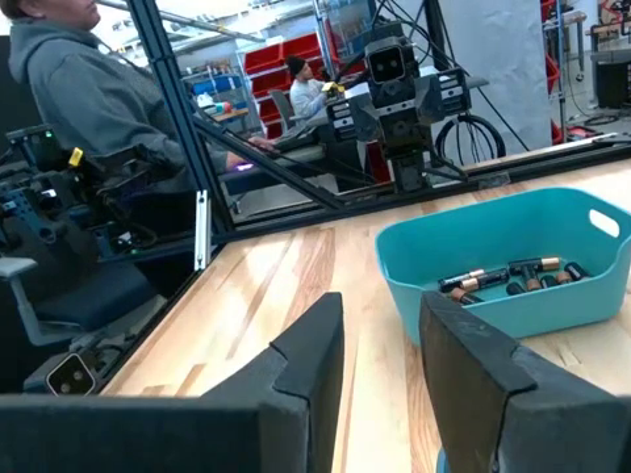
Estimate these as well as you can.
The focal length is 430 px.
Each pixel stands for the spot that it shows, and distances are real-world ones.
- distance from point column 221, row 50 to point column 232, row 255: 346.1 centimetres
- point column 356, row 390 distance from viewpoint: 34.4 centimetres
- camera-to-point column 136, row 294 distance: 189.2 centimetres
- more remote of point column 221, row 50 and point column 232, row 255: point column 221, row 50
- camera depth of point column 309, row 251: 66.8 centimetres
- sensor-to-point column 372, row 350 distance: 38.8 centimetres
